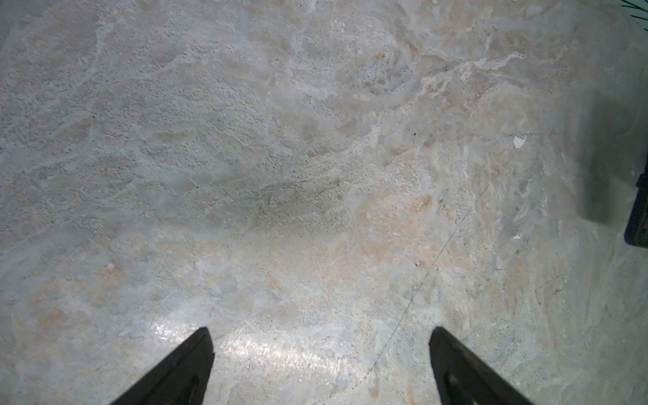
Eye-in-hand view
(1) For the spot at pixel 122,137 and the spot at pixel 572,375, which is farther from the camera?
A: the spot at pixel 572,375
B: the spot at pixel 122,137
Solution: A: the spot at pixel 572,375
(2) How far does the spot at pixel 479,343 lie from the point of view of this shot?
A: 24.5 inches
B: 10.0 inches
C: 38.4 inches
D: 15.6 inches
Solution: B: 10.0 inches
(3) What's the camera depth reading for the spot at pixel 357,259?
A: 8.6 inches
B: 4.2 inches
C: 2.0 inches
Solution: A: 8.6 inches
(4) Give me the depth of the spot at pixel 366,326.
A: 15.1 inches
B: 8.5 inches
C: 47.7 inches
D: 26.9 inches
Solution: B: 8.5 inches
(5) How far is the spot at pixel 122,137 located from the spot at pixel 148,150?
Solution: 0.7 inches
(6) what is distance between the spot at pixel 357,259 and the spot at pixel 366,326
A: 5.2 inches
B: 2.4 inches
C: 3.5 inches
D: 7.7 inches
Solution: B: 2.4 inches
